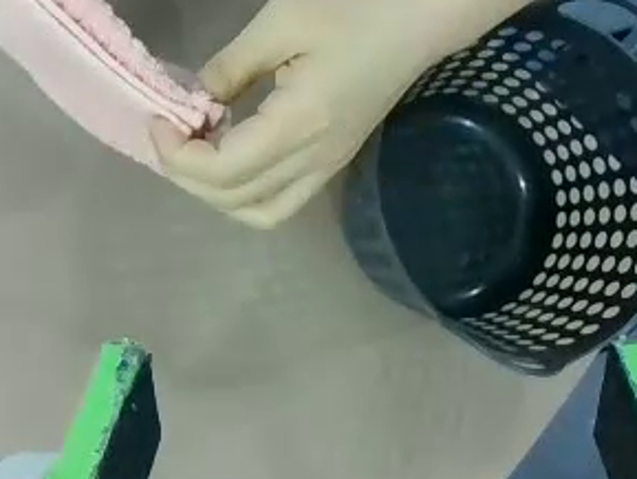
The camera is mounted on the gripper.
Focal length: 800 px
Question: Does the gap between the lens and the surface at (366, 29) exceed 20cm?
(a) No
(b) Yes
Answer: (b)

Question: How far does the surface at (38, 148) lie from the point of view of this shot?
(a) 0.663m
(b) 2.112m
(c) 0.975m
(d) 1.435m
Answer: (a)

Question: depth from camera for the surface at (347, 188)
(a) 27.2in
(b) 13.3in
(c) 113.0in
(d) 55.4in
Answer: (a)

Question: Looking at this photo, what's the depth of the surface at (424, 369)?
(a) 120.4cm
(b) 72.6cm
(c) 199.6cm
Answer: (b)

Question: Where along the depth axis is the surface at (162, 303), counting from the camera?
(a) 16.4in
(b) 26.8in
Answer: (b)

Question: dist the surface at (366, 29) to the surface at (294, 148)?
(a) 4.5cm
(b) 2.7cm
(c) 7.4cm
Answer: (c)

